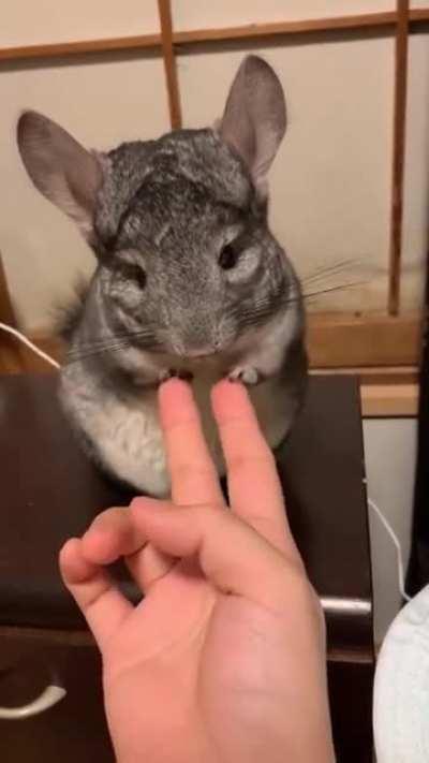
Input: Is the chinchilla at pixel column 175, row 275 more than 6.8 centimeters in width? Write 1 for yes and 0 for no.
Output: 1
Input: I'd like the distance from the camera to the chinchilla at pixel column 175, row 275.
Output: 71.6 centimeters.
